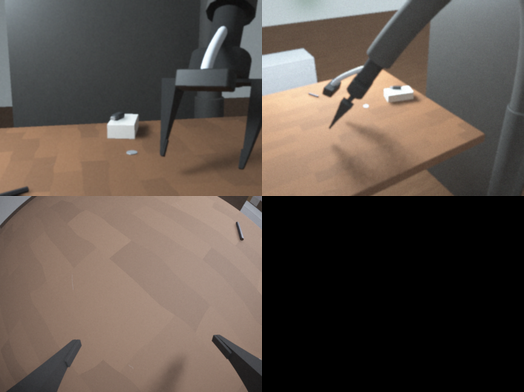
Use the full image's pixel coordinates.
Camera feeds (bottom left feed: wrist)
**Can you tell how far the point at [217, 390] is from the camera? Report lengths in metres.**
The point at [217, 390] sits about 0.087 metres away.

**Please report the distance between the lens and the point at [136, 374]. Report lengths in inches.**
About 4.1 inches from the camera.

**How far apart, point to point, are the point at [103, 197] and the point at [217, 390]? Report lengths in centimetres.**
About 34.8 centimetres, straight-line.

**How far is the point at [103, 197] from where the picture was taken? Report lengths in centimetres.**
Somewhere near 20.2 centimetres.

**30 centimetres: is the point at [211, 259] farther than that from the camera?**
no

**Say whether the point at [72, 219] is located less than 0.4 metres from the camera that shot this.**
yes

